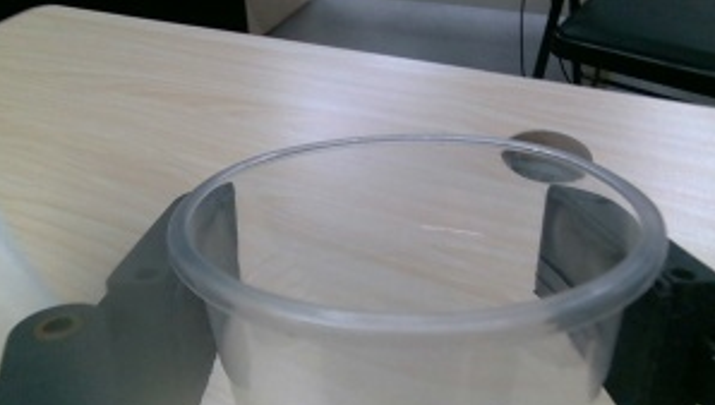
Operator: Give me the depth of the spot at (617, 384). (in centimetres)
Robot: 8.5 cm
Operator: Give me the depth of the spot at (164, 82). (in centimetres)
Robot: 40.4 cm
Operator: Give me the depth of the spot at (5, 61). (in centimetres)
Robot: 45.4 cm
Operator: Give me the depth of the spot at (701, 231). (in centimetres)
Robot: 25.7 cm
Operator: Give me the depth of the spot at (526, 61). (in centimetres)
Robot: 148.7 cm
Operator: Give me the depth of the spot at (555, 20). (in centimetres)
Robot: 101.0 cm
